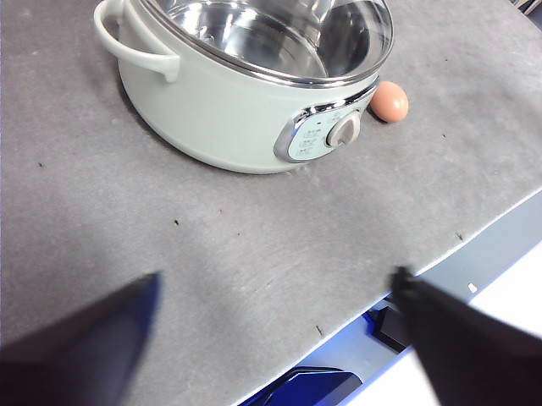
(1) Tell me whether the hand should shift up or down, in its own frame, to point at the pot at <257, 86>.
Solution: Up.
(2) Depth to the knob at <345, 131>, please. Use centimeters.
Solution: Around 34.7 centimetres.
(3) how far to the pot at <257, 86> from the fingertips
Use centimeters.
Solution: Around 18.4 centimetres.
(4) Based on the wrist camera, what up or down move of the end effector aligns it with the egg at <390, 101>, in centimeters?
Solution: Up: 2.3 centimetres.
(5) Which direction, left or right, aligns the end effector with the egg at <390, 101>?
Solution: Right.
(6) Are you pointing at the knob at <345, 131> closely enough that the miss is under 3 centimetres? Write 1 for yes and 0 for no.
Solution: 0
